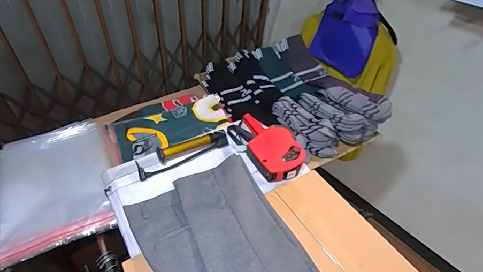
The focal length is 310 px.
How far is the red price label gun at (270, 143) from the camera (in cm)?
81.8
